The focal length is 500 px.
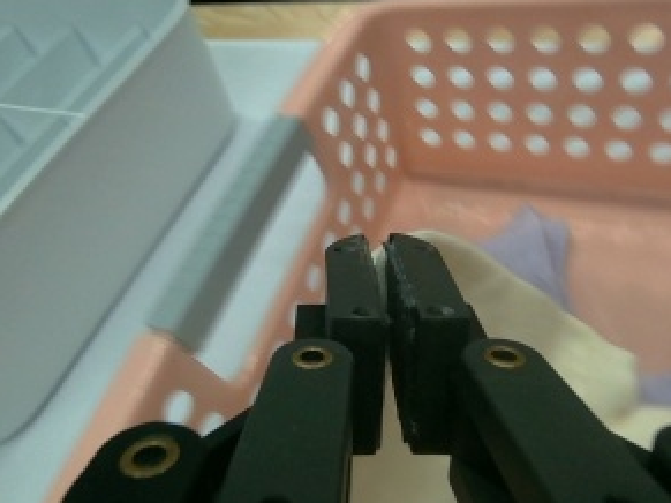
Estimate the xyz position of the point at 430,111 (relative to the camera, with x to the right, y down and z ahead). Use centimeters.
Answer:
(4.0, -5.9, 21.2)

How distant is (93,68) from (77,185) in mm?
167

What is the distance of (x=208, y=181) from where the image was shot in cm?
28.4

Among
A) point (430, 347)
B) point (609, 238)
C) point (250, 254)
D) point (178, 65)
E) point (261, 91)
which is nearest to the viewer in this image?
point (430, 347)

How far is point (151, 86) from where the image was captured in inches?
9.19

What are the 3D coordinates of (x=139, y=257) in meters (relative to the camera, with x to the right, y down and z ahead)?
(-0.098, 0.003, 0.251)

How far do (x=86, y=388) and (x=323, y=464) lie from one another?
0.21 meters

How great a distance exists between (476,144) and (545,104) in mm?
34

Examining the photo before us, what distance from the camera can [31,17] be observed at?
0.33 meters

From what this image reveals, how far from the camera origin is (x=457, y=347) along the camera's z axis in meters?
0.07

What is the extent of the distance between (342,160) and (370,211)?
33mm

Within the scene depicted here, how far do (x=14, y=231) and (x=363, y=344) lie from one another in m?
0.17

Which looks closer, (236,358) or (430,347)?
(430,347)

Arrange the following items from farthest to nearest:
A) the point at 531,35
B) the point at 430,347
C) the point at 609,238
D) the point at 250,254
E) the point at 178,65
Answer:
1. the point at 178,65
2. the point at 609,238
3. the point at 531,35
4. the point at 250,254
5. the point at 430,347

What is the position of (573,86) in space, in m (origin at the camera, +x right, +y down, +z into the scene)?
(0.086, -0.059, 0.180)

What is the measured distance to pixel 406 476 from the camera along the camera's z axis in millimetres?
154

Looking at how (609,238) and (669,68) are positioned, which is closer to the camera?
(669,68)

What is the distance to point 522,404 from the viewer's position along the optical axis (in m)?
0.06

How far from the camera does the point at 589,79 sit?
17.5 centimetres

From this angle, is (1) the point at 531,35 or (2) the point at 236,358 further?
(2) the point at 236,358

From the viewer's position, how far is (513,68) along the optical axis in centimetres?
18.3

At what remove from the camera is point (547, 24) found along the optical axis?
166 mm

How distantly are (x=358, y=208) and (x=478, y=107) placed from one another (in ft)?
0.21
